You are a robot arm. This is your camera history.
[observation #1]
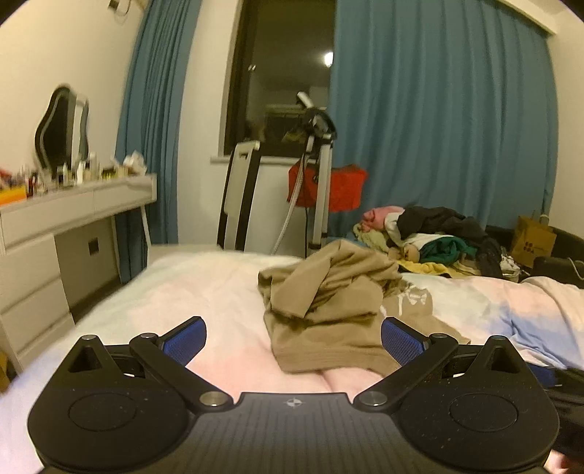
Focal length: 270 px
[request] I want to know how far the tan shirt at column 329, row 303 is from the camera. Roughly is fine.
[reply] 33 centimeters
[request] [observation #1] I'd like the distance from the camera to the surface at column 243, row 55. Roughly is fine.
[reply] 145 centimeters
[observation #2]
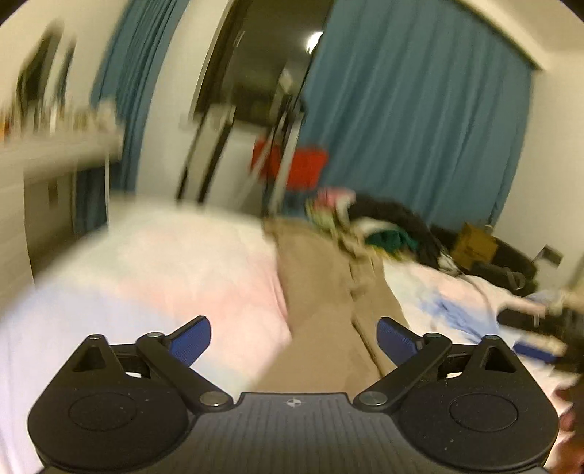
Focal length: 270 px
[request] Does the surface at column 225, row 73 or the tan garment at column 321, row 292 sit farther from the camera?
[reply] The surface at column 225, row 73
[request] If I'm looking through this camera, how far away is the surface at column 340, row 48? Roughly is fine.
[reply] 125 centimeters
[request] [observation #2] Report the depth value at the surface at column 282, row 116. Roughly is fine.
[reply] 93 centimeters
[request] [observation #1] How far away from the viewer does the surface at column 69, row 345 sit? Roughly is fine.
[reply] 25 centimeters
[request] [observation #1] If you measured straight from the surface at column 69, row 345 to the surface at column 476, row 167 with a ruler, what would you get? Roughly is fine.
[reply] 189 centimeters
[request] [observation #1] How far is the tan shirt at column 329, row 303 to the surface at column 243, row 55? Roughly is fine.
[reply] 184 centimeters
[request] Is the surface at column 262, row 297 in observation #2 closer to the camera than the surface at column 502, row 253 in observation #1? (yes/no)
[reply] Yes
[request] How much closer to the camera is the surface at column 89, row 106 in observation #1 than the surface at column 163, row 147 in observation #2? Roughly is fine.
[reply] 46 centimeters
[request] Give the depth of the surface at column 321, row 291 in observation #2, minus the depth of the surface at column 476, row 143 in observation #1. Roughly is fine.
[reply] -86 centimeters
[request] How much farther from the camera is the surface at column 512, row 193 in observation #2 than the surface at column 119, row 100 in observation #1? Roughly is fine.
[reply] 26 centimeters
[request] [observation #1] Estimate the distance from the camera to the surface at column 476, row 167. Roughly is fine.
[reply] 133 centimeters
